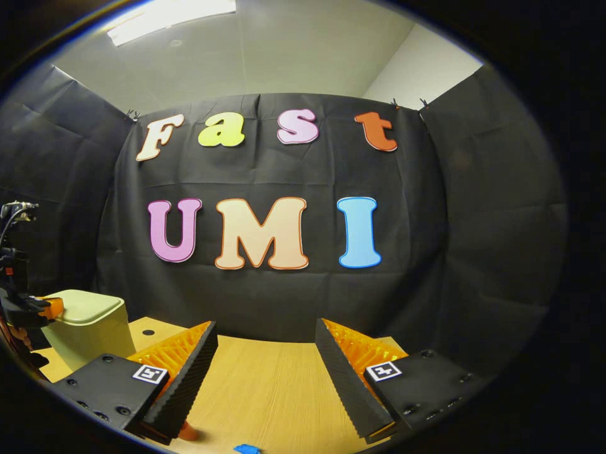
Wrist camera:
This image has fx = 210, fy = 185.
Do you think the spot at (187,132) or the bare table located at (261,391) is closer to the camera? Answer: bare table located at (261,391)
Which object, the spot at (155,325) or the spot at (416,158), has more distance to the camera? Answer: spot at (416,158)
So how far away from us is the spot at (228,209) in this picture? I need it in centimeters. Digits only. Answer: 74.6
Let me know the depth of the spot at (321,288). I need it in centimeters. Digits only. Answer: 70.4
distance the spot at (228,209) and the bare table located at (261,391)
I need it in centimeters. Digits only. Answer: 70.6
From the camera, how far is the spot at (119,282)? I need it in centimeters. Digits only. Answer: 70.0
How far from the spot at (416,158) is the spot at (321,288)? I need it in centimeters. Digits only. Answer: 75.7
